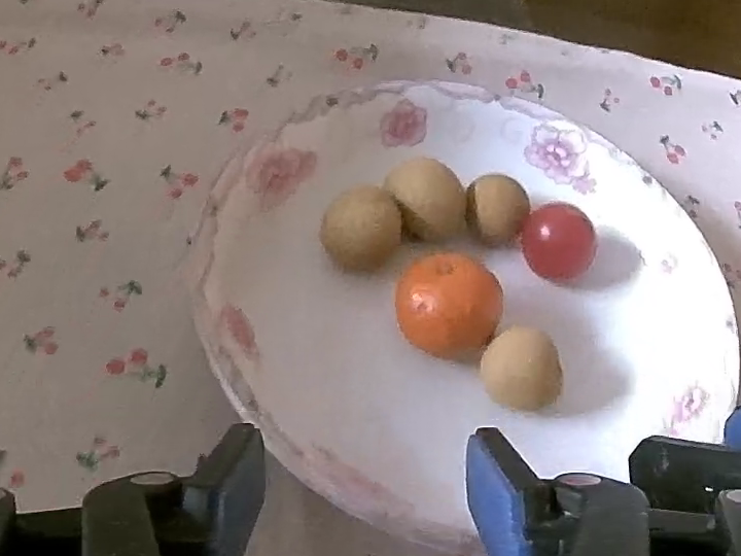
Question: If a slot were cut just big enough for the white flowered plate near <250, 363> to pass through lying flat, could the red tomato near <559, 242> also pass through it?
Answer: yes

Question: Would a photo of the red tomato near <559, 242> taken from the same distance as one of the white flowered plate near <250, 363> show it larger?
Answer: no

Question: Would the horizontal pixel coordinate of the centre be larger than that of the white flowered plate near <250, 363>?
Answer: yes

